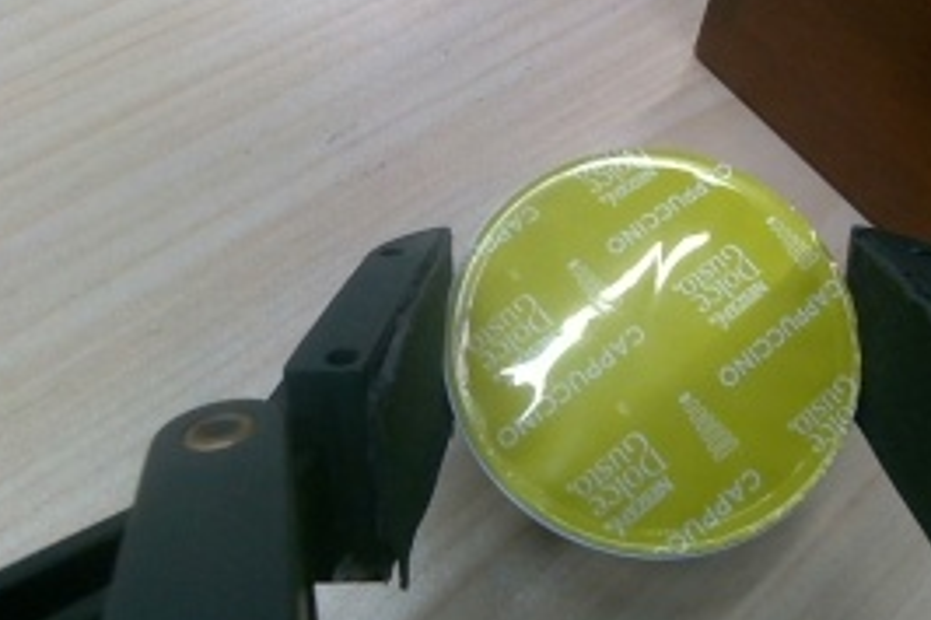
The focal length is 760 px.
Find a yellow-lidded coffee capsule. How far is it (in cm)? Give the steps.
Position in the image: (656, 355)
Opposite edges: (449, 353), (855, 353)
Apparent size = 855 - 449 = 406 px
True size ≈ 4.4 cm
Depth = focal length * true size / apparent size = 760 * 4.4 / 406 = 8.2 cm
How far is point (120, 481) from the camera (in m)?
0.120
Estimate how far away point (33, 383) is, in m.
0.126
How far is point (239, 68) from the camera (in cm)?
15.6
